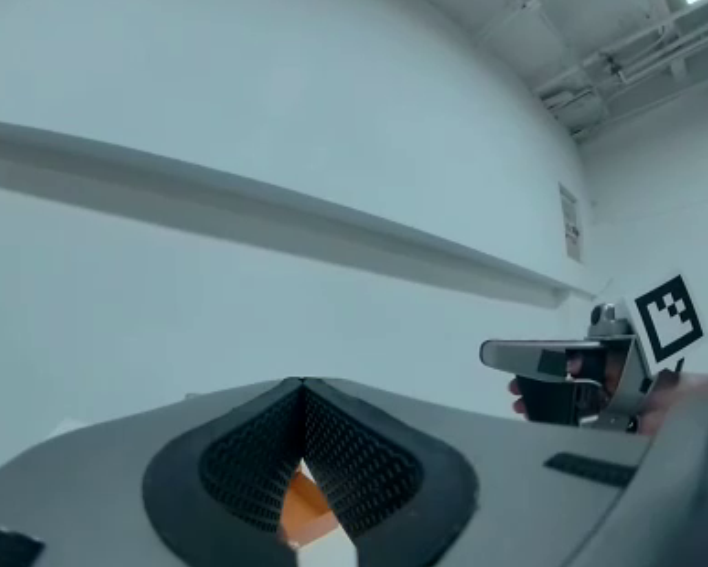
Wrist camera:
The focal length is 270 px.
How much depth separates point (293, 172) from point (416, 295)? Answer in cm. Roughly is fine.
43 centimeters
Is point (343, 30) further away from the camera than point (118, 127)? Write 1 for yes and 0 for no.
1
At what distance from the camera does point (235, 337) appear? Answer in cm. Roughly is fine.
78 centimeters
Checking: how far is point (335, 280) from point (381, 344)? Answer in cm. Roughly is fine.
31 centimeters
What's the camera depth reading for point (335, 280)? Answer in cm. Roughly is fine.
96 centimeters
